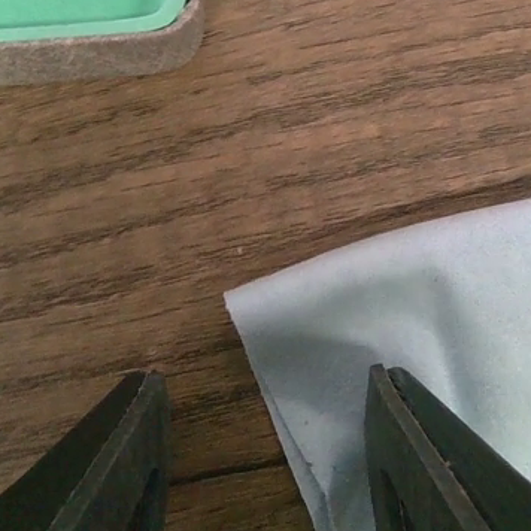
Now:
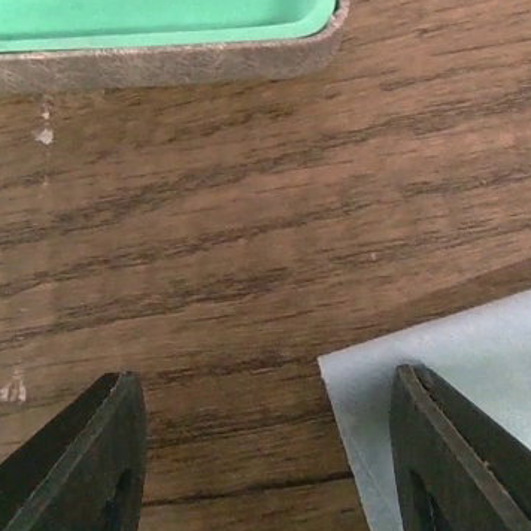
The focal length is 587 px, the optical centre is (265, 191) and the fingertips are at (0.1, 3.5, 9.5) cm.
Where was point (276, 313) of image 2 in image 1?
[142, 312]
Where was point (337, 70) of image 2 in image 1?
[203, 65]
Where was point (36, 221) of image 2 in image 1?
out of view
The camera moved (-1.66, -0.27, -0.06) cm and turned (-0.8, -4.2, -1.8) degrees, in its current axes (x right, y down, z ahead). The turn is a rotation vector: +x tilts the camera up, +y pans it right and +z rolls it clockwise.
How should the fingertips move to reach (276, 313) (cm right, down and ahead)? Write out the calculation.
Match in image 1: (142, 312)
Lens distortion: small
With the camera's turn undone = (142, 312) rotated by (0.8, 4.2, 1.8) degrees = (183, 299)
Shift in x = 183 - 276 = -93 px
Pixels from centre = 183 - 265 = -82 px
Depth = (focal length * move right - pixels from centre * move ahead) / shift = (587 * (-1.66) - (-82) * (-0.06)) / (-93) = (-974.42 - 4.92) / (-93) = -979.34 / (-93) = 10.5 cm
Right of the camera = (x - centre x) * depth / focal length = (276 - 265) * 10.5 / 587 = 0.2 cm
Down from the camera = (y - centre y) * depth / focal length = (313 - 191) * 10.5 / 587 = 2.2 cm
From the fingertips = (right, down, depth) - fingertips = (0.2, 2.2, 10.5) - (0.1, 3.5, 9.5) = (0.1, -1.3, 1.0) cm
Is that point where the fingertips would close? maybe
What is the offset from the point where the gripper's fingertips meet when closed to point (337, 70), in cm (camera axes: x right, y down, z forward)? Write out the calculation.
Match in image 1: (203, 65)
Lens distortion: small
With the camera's turn undone = (203, 65) rotated by (0.8, 4.2, 1.8) degrees = (250, 56)
Shift in x = 250 - 337 = -87 px
Pixels from centre = 250 - 265 = -15 px
Depth = (focal length * move right - pixels from centre * move ahead) / shift = (587 * (-1.66) - (-15) * (-0.06)) / (-87) = (-974.42 - 0.9) / (-87) = -975.32 / (-87) = 11.2 cm
Right of the camera = (x - centre x) * depth / focal length = (337 - 265) * 11.2 / 587 = 1.4 cm
Down from the camera = (y - centre y) * depth / focal length = (70 - 191) * 11.2 / 587 = -2.3 cm
From the fingertips = (right, down, depth) - fingertips = (1.4, -2.3, 11.2) - (0.1, 3.5, 9.5) = (1.3, -5.8, 1.7) cm
Is that point where the fingertips would close? no
